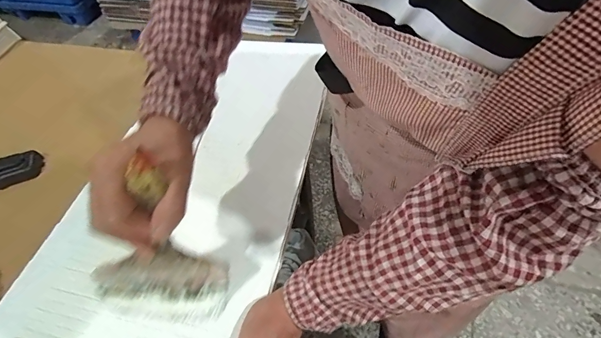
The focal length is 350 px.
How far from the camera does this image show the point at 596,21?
136 millimetres

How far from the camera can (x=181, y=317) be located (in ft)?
1.19

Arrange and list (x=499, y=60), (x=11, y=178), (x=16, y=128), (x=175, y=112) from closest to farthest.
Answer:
(x=499, y=60), (x=175, y=112), (x=11, y=178), (x=16, y=128)

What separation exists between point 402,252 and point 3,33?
1016 mm

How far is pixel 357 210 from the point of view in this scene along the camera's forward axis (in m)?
0.52

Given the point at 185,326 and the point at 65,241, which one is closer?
the point at 185,326

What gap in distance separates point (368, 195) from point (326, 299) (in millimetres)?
162

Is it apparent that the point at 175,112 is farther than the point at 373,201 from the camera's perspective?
No

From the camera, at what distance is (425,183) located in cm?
28.5

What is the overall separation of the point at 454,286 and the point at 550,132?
150 millimetres

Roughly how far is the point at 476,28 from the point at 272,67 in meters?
0.54

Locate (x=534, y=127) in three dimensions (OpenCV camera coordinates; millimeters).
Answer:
(109, -19, 162)

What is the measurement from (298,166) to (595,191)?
339 mm

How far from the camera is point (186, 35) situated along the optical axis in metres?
0.34

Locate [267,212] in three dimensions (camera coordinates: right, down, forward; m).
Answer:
(-0.042, 0.054, 0.440)

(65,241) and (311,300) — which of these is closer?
(311,300)

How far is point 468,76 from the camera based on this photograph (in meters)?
0.18

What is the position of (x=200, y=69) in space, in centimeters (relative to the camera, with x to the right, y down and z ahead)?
(-9.3, -9.2, 33.3)

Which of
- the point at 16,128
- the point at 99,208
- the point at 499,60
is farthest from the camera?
the point at 16,128

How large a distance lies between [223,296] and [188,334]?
0.163ft

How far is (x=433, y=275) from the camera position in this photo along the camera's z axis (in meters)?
0.26

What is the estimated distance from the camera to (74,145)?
2.285 feet

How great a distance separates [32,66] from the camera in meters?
0.86
